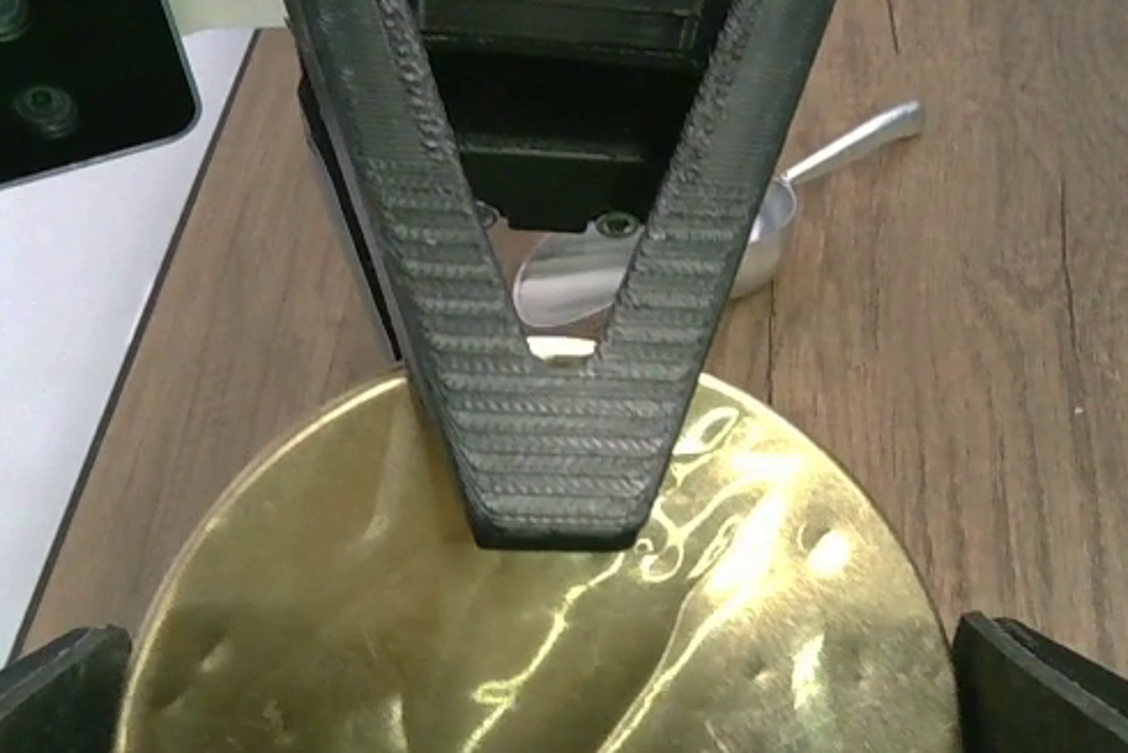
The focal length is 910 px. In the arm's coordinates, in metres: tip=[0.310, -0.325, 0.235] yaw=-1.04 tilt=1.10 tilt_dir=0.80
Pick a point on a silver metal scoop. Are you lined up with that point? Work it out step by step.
Silver metal scoop: at (852, 141)
Where the gripper would land if lowered vertically: (544, 679)
Gap right in the image ≈ 0.039 m
Gap up in the image ≈ 0.245 m
Image right, in the arm's axes = (cos(yaw), sin(yaw)) = (cos(-1.04), sin(-1.04)) = (0.506, -0.862)
Image up, in the arm's axes = (-sin(yaw), cos(yaw)) = (0.862, 0.506)
Move = gap right × image right + gap up × image up = 0.039 × (0.506, -0.862) + 0.245 × (0.862, 0.506) = (0.231, 0.090) m
New position = tip + move = (0.310, -0.325) + (0.231, 0.090) = (0.541, -0.235) m
Distance to move = √(0.231² + 0.090²) = 0.248 m
Lined up (within 0.02 m)? 0.248 ≥ 0.02, so no
